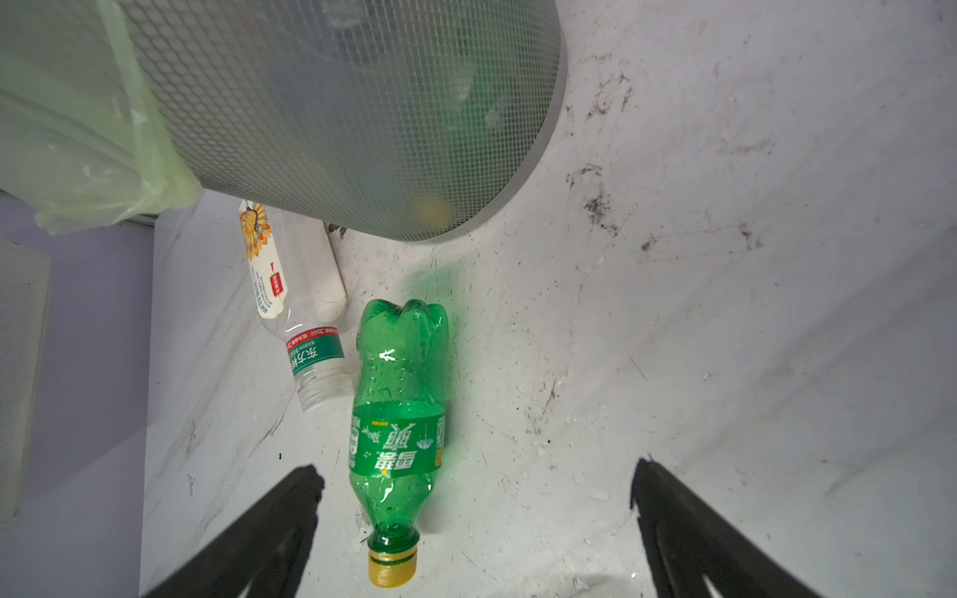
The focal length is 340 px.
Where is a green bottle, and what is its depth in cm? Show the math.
Location: (397, 439)
Edges: (350, 440), (443, 446)
Size in the image = √((443 - 350)² + (446 - 440)²) = 93 px
Real size ≈ 5.7 cm
Distance = focal length · real size / size in the image = 340 · 5.7 / 93 = 20.8 cm
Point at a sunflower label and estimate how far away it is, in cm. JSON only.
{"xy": [267, 275], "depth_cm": 28.0}
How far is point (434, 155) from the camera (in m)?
0.179
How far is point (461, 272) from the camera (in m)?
0.255
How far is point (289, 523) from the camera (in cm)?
8.3
